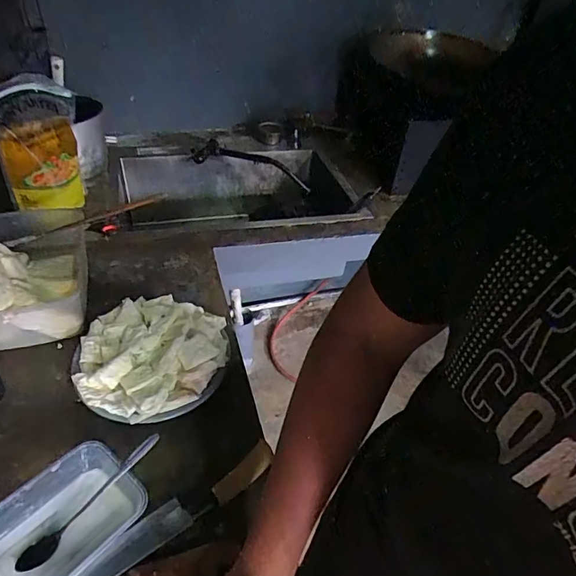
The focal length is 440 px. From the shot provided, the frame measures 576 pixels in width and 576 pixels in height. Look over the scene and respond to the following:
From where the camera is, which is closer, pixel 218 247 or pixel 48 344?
pixel 48 344

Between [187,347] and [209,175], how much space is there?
76.8 centimetres

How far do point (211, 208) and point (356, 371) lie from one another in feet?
3.379

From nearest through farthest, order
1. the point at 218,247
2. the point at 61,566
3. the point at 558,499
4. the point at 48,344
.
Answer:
the point at 558,499 < the point at 61,566 < the point at 48,344 < the point at 218,247

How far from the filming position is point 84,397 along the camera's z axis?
581 millimetres

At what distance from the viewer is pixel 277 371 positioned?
171.3 cm

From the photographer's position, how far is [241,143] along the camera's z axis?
1.359 meters

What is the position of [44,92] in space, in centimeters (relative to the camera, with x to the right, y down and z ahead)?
(-46.4, -37.4, 83.7)

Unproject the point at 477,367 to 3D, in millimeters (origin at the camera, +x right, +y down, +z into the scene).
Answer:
(96, 40, 226)

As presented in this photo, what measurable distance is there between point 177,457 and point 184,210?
35.71 inches

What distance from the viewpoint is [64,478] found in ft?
1.687

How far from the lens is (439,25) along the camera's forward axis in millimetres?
1235

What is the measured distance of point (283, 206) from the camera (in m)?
1.399

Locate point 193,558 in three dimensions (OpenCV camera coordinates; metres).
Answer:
(-0.100, 0.286, 0.474)

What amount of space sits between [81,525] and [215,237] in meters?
0.593

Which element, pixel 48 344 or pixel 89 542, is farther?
pixel 48 344

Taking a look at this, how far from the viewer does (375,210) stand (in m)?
1.076

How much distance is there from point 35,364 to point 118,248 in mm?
324

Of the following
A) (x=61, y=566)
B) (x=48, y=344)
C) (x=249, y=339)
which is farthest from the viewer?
(x=249, y=339)

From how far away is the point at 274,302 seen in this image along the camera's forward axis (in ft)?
6.336

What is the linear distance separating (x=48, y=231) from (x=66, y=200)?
0.145m

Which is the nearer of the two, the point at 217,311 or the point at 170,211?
the point at 217,311

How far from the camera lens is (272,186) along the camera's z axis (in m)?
1.374
